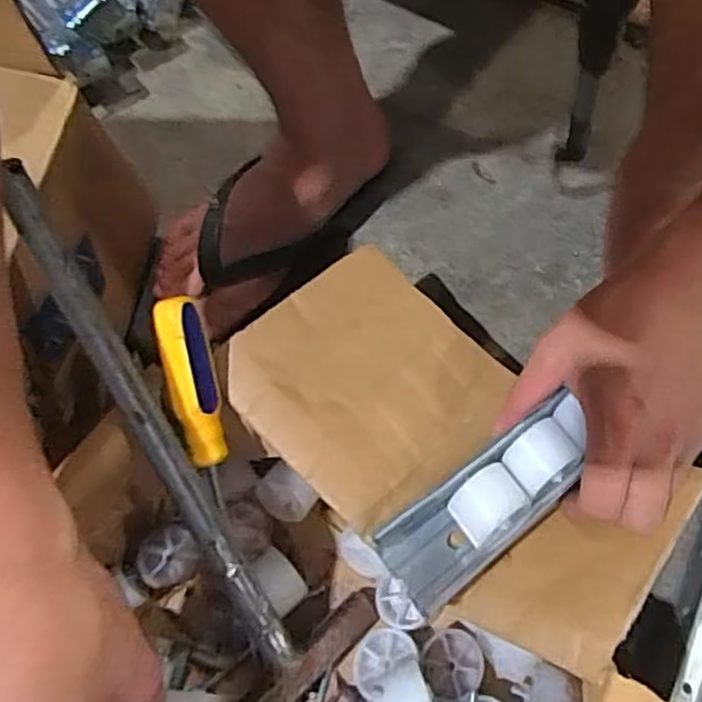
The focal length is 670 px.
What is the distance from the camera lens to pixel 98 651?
11.54 inches

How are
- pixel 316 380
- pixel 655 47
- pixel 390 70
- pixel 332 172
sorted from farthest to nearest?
pixel 390 70 > pixel 332 172 > pixel 316 380 > pixel 655 47

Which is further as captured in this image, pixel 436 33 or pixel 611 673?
pixel 436 33

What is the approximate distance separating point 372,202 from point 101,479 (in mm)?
292

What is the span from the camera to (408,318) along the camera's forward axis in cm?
42.4

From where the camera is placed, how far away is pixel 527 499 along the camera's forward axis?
331 mm

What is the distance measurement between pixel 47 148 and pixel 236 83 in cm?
29.0

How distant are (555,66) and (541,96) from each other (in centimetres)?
4.8

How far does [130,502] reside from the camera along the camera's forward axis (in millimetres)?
399

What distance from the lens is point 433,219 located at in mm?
547

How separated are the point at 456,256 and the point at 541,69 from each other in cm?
24.9

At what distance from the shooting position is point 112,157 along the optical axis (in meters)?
0.482

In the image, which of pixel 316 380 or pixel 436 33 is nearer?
pixel 316 380

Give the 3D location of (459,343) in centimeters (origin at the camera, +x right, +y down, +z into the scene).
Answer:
(7.2, -0.7, 42.1)

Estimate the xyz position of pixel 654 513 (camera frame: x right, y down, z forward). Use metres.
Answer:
(0.147, 0.077, 0.311)

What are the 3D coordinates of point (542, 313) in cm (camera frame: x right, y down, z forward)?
(14.9, -3.0, 49.5)

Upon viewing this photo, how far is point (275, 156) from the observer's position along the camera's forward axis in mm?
494

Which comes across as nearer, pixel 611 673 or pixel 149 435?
pixel 611 673

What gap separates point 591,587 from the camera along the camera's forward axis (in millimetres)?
313

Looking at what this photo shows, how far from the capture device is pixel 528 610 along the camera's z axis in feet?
1.043

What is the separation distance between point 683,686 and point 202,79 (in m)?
0.624

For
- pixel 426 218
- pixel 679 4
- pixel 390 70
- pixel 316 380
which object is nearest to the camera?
pixel 679 4

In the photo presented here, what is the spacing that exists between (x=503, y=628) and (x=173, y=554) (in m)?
0.201
